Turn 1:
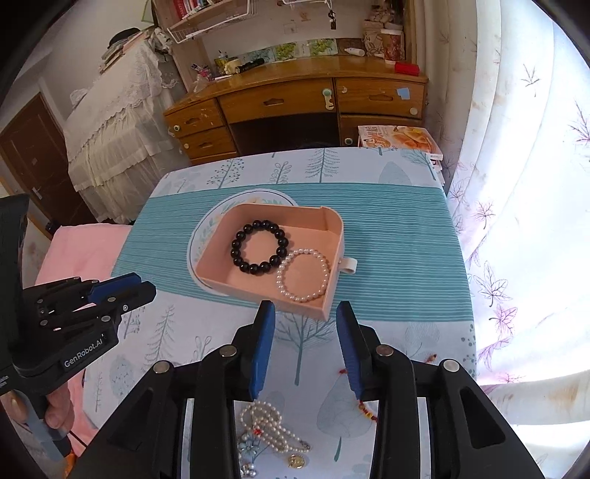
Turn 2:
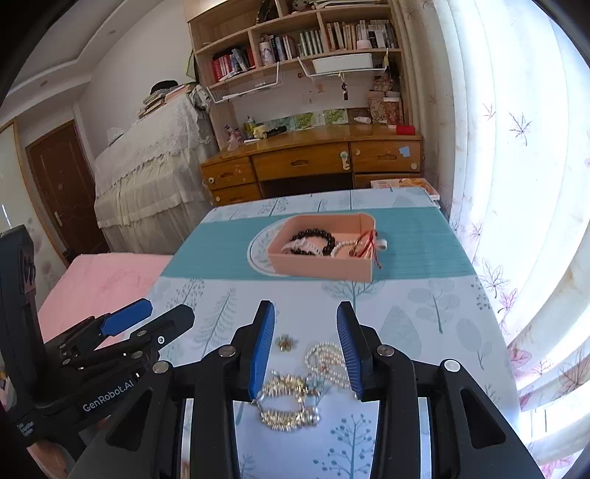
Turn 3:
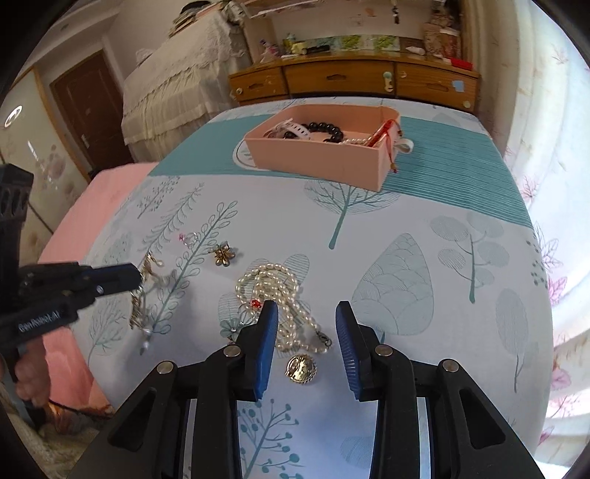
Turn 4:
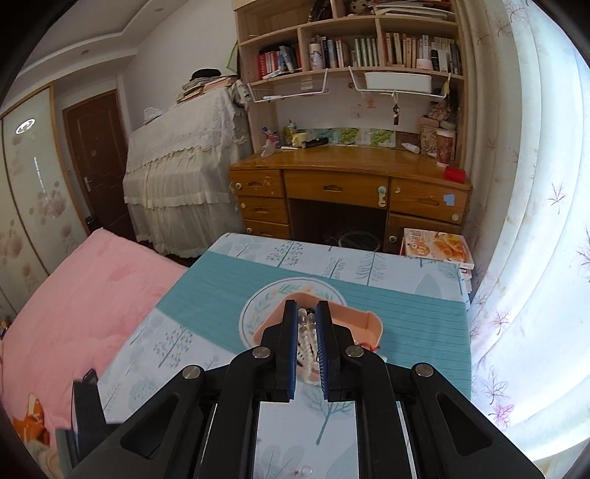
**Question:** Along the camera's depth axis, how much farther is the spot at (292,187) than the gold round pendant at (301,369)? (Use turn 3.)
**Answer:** Around 111 millimetres.

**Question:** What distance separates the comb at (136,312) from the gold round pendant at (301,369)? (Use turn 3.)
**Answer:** Around 178 millimetres.

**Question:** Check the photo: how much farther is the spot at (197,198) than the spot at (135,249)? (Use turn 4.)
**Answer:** Around 293 millimetres.

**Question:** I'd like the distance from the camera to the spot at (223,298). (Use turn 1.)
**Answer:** Around 295 millimetres.

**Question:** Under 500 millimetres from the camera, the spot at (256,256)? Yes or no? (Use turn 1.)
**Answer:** Yes.

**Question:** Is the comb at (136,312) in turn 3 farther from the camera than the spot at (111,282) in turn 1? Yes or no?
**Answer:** Yes.

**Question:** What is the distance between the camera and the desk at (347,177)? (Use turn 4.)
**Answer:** Around 910 millimetres.

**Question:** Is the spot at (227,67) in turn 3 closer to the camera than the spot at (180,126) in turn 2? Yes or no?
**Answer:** Yes.

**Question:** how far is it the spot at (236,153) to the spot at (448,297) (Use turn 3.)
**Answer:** Around 346 millimetres.

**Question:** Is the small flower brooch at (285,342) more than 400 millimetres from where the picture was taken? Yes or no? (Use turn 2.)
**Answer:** No.

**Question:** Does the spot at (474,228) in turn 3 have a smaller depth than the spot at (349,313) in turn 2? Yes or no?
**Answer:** No.

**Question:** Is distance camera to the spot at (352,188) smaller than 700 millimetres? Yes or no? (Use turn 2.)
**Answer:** No.

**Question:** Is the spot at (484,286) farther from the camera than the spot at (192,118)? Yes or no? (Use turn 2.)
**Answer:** No.

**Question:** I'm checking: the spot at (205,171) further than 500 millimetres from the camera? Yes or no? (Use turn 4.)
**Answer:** Yes.

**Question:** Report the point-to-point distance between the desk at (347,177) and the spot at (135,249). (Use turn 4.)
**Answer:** Around 1110 millimetres.

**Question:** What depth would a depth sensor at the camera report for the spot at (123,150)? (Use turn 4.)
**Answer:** Around 2077 millimetres.

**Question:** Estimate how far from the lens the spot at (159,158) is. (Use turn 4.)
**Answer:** Around 1356 millimetres.

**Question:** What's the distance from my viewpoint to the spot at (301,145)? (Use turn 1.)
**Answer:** Around 1108 millimetres.

